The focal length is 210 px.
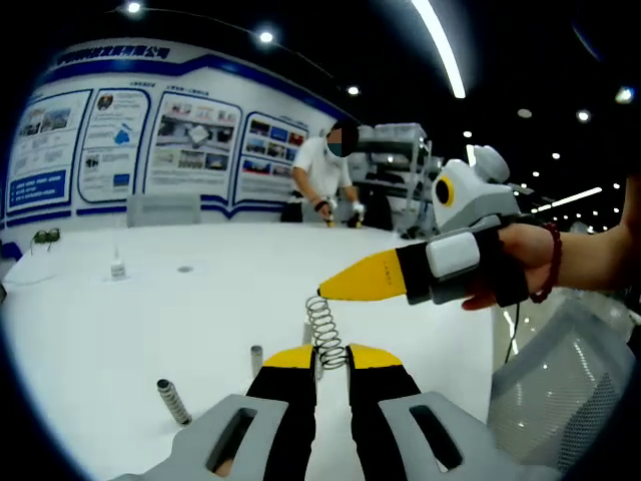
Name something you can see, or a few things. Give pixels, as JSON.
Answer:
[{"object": "spring", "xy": [323, 326]}]

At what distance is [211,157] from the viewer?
1835 mm

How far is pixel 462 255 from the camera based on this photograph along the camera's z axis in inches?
4.11

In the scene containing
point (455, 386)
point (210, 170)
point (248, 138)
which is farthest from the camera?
point (248, 138)

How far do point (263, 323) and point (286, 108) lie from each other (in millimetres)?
2753

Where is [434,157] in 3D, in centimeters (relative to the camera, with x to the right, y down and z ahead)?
(192.7, -156.2, 319.1)

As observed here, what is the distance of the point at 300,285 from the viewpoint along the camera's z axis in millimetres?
464

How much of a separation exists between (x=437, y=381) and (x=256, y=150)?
2.551m

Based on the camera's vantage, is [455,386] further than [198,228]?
No

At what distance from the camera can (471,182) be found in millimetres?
135

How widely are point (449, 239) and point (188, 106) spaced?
236.1 cm

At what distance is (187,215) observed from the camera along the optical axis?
0.940m

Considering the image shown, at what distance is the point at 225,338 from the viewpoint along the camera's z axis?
0.246m

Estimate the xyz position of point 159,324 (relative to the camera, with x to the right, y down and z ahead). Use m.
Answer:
(-0.243, 0.115, 0.225)

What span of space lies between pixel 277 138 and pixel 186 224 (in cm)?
187.1

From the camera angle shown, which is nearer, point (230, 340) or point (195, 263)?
point (230, 340)

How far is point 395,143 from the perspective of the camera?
2287 mm

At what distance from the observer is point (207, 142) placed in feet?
5.703
